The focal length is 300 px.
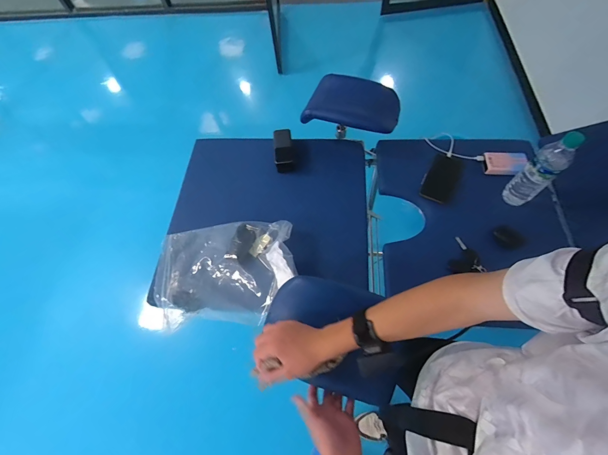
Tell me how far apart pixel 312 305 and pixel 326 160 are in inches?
18.17

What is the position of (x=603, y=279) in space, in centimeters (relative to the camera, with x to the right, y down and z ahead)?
(23.7, 4.1, 23.5)

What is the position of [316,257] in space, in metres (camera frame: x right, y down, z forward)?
(0.037, 0.087, 0.858)

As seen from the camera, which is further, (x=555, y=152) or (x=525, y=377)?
(x=555, y=152)

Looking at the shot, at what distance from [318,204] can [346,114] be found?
0.265 metres

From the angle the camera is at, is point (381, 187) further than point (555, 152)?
Yes

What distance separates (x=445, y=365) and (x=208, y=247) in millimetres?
591

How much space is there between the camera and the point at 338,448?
45.6cm

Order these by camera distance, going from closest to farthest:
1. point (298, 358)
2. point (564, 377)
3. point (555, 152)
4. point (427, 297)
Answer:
1. point (564, 377)
2. point (427, 297)
3. point (298, 358)
4. point (555, 152)

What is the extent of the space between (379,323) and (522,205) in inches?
24.52

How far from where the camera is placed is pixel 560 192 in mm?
734

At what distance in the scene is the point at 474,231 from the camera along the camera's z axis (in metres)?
0.767

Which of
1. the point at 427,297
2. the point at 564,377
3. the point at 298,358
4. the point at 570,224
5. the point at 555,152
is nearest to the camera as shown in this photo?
the point at 564,377

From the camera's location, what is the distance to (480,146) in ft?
2.895

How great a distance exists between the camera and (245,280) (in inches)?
28.72

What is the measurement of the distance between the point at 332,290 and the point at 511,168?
64.8 cm

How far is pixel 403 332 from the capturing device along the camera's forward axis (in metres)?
0.432

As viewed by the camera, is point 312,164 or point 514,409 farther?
point 312,164

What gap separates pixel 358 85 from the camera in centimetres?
89.2

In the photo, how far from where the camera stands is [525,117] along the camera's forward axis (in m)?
2.054

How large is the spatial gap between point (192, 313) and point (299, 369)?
32.5cm

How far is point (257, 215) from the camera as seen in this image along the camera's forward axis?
919 mm

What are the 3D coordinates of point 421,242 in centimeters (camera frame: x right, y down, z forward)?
(30.1, 3.8, 76.2)
